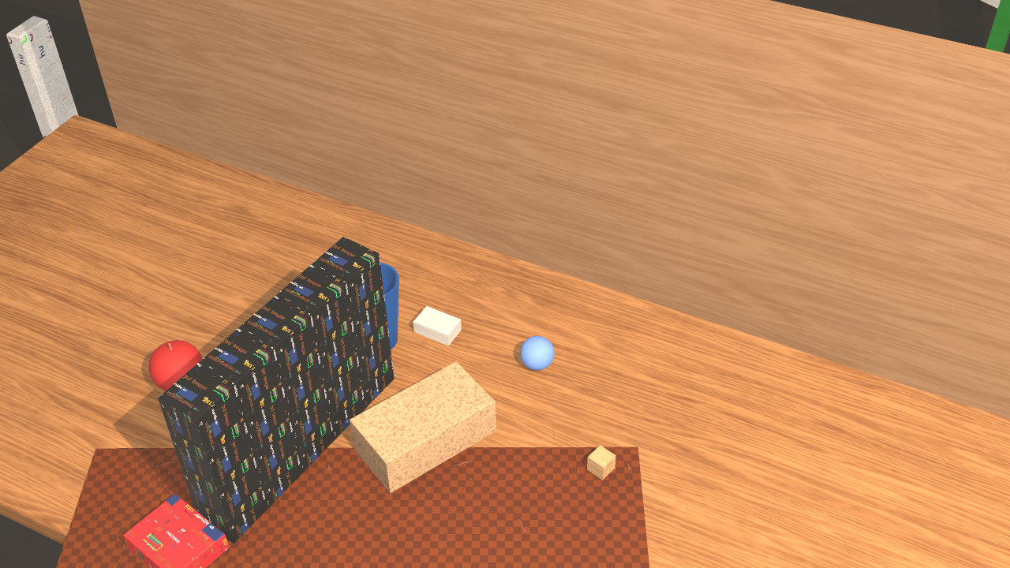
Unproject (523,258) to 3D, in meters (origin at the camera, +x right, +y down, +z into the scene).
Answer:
(0.027, -0.038, 1.719)

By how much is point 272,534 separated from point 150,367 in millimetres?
276

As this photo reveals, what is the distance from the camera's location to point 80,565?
125.2cm

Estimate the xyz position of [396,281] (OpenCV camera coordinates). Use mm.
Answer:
(-132, -3, 1415)

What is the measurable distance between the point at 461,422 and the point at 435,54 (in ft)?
1.692

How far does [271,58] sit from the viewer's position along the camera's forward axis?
5.559ft

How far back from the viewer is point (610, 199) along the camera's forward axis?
1.565 metres

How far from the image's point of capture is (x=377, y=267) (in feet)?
4.272

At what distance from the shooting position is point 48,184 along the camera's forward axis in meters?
1.732

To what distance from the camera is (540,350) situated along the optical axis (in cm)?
141.9

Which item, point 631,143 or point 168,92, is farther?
point 168,92

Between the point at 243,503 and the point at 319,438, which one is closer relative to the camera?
the point at 243,503

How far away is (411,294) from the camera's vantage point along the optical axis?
154.9 centimetres

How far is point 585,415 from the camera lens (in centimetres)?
139.4

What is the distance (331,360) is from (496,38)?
0.476 meters

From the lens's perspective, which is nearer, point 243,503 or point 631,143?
point 243,503

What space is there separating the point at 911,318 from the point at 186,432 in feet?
2.920
